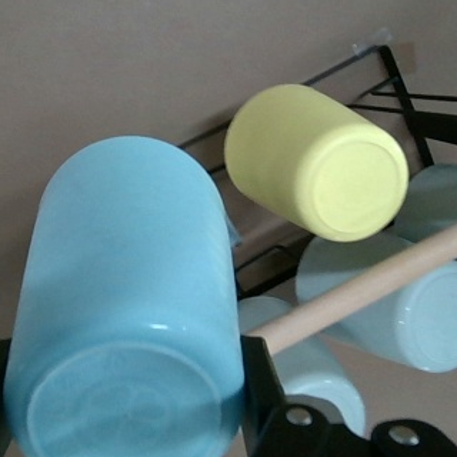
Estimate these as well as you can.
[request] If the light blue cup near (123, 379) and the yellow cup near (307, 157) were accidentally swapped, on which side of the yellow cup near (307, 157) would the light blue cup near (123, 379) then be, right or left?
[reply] right
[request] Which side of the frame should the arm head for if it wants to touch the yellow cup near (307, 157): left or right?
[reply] right
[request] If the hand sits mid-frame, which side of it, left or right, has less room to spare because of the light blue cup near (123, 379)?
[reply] left
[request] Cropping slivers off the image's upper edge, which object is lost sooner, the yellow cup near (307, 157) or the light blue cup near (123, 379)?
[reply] the yellow cup
